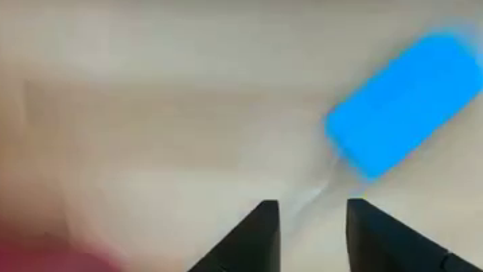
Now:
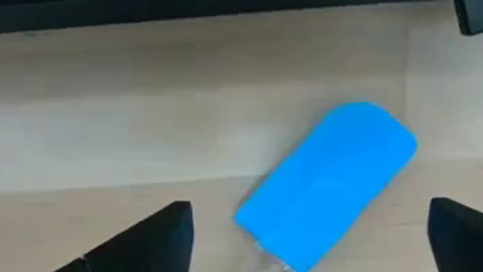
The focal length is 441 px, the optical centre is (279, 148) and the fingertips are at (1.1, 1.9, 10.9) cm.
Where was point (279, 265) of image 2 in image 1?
[353, 170]
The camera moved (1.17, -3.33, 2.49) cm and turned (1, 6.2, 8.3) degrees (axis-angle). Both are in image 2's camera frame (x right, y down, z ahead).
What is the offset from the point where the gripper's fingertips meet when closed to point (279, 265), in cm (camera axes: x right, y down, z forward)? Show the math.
In image 1: (353, 170)
Lens distortion: small
Corrected for the turn = (353, 170) rotated by (-1, -6.2, -8.3) degrees = (308, 170)
Parallax in y = 170 − 265 = -95 px
Pixels from centre = 170 − 148 = 22 px
Depth = (focal length × move down − pixels from centre × move ahead) ÷ parallax = (441 × (-3.33) − 22 × 2.49) ÷ (-95) = (-1468.53 − 54.78) ÷ (-95) = -1523.31 ÷ (-95) = 16.0 cm
Right of the camera = (x − centre x) × depth ÷ focal length = (279 − 279) × 16.0 ÷ 441 = 0.0 cm
Down from the camera = (y − centre y) × depth ÷ focal length = (265 − 148) × 16.0 ÷ 441 = 4.2 cm
From the fingertips = (right, down, depth) − fingertips = (0.0, 4.2, 16.0) − (1.1, 1.9, 10.9) = (-1.1, 2.3, 5.1) cm
Would closing now pinch that exact spot? no
